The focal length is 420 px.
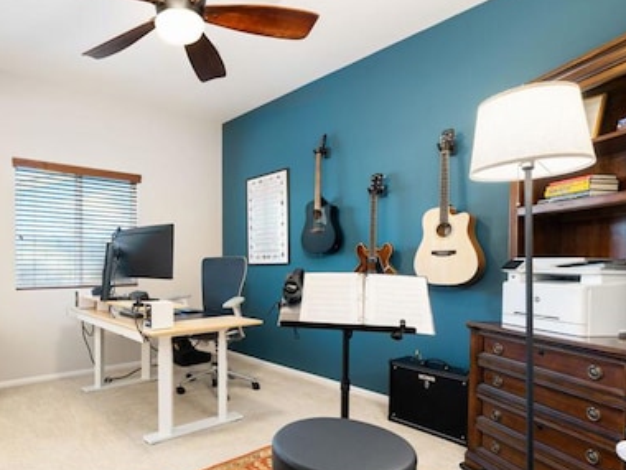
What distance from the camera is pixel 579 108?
1453mm

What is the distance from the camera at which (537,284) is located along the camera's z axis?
7.01 ft

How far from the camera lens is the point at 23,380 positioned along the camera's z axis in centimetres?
312

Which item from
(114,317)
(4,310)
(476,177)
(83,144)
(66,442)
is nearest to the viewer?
(476,177)

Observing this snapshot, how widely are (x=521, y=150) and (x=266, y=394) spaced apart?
2616 millimetres

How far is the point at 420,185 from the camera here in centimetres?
320

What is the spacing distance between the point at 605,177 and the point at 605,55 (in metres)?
0.52

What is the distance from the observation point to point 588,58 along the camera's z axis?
2.18m

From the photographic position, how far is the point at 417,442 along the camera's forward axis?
2557 mm

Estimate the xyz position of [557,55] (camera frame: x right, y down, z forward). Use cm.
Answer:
(129, -98, 269)

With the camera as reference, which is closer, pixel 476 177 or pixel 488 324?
pixel 476 177

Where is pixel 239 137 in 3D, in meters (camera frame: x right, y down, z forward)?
(-0.87, -1.08, 4.65)

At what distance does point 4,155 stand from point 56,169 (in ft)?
1.41

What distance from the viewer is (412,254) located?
3205 mm

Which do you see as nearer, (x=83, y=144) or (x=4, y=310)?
(x=4, y=310)

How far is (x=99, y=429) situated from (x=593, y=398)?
2534mm

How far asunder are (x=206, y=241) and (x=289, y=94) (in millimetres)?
1802

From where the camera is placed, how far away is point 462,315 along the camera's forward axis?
2959 mm

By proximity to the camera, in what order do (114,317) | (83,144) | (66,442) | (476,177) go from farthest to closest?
(83,144) → (114,317) → (66,442) → (476,177)

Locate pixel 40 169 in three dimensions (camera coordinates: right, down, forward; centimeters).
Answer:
(-246, -60, 339)

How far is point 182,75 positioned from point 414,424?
3219mm

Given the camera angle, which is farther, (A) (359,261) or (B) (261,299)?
(B) (261,299)

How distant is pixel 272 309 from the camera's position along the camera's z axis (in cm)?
421
